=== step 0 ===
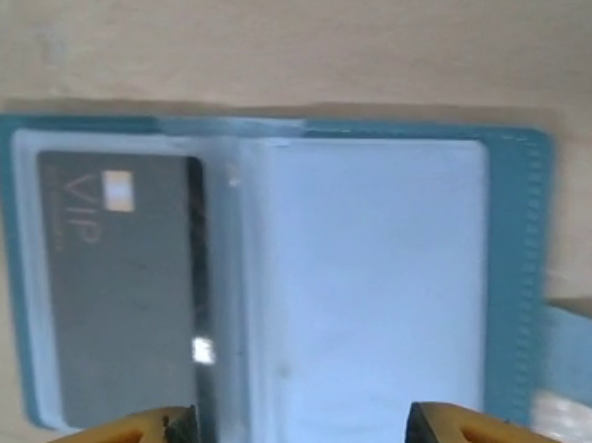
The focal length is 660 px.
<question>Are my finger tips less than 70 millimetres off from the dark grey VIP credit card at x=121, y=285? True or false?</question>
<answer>false</answer>
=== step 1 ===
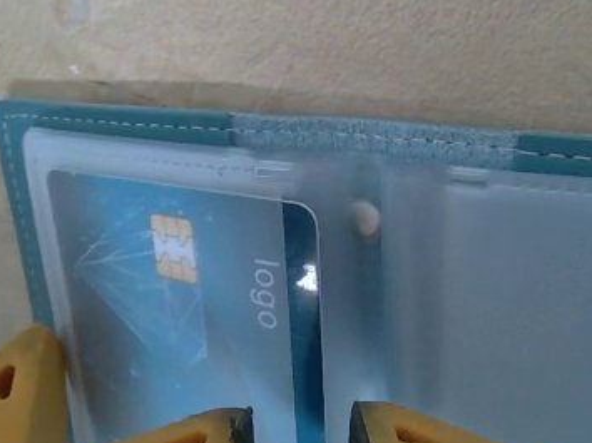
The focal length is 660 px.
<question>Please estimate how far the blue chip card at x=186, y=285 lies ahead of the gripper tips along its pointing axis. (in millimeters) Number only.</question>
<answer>24</answer>
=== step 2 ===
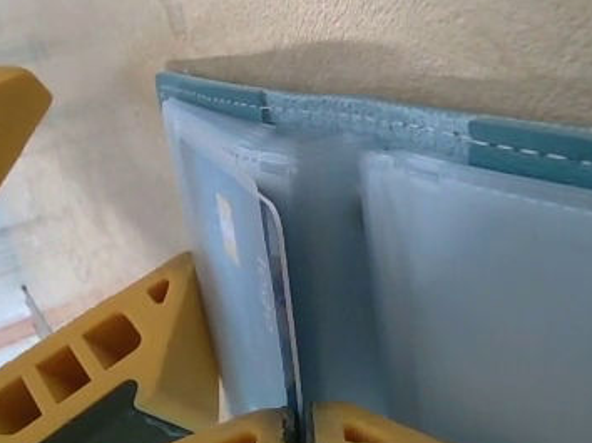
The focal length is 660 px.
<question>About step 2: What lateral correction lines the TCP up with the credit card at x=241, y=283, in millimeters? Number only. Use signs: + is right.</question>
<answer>-11</answer>
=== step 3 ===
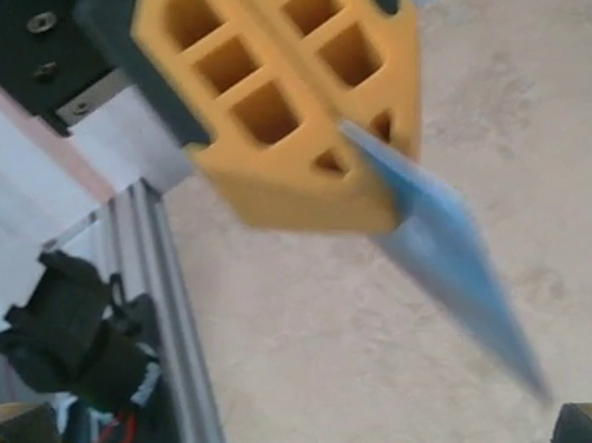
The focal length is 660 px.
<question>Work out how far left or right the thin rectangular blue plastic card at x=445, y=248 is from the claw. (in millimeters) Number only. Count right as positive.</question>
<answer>25</answer>
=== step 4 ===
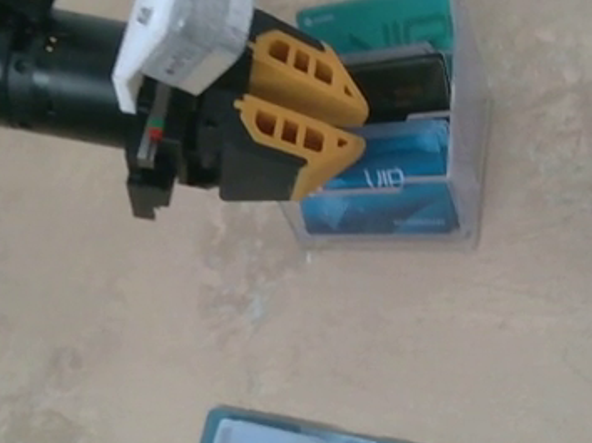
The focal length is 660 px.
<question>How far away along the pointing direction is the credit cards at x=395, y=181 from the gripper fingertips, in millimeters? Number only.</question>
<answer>237</answer>
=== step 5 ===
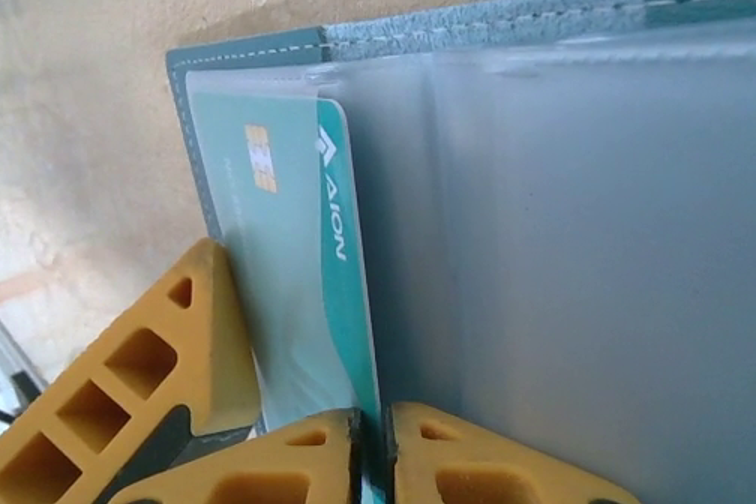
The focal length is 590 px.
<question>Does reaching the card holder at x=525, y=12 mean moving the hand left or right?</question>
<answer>right</answer>
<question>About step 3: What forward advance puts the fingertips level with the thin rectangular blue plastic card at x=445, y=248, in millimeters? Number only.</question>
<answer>31</answer>
